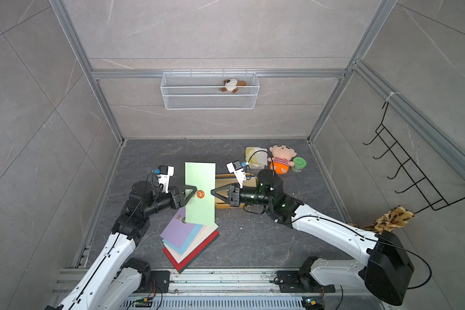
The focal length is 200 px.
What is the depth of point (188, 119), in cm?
117.0
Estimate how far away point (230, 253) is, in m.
0.82
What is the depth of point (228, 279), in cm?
76.2
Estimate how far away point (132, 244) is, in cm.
53.1
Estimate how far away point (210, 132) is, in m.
1.25
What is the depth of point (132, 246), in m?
0.53
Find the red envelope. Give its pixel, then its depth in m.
(180, 266), 0.779 m
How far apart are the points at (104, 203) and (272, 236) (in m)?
0.80
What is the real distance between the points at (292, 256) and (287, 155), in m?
0.48
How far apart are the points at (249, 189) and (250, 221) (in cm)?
32.9
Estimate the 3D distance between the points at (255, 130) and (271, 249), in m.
0.68
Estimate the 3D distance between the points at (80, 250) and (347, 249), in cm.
98.7
